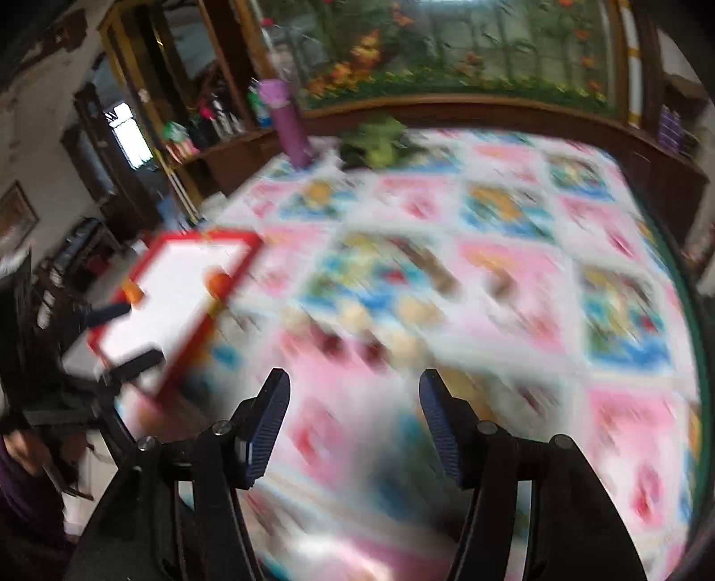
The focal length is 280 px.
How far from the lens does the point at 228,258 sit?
1.217 ft

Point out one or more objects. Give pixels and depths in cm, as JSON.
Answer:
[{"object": "purple bottle", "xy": [288, 130], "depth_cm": 47.3}]

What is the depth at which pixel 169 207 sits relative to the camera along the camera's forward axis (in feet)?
9.947

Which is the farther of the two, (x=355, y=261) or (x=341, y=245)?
(x=341, y=245)

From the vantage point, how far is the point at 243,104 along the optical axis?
1.178 metres

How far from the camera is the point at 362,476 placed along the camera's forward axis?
163mm

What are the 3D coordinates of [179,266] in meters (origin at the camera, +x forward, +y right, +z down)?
(0.392, -0.293, -0.060)

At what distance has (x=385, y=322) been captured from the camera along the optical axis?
9.57 inches

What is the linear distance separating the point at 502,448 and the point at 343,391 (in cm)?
16.0

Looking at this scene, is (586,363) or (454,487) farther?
(586,363)

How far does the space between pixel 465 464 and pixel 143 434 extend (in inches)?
12.80

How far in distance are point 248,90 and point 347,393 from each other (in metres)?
1.708

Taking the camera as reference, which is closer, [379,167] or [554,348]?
[554,348]

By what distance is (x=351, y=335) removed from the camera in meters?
0.243

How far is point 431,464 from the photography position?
15.8cm

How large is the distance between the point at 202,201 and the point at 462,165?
2104 millimetres

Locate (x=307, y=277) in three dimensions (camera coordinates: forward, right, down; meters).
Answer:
(0.307, -0.053, -0.027)

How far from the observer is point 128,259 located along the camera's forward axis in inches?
99.67
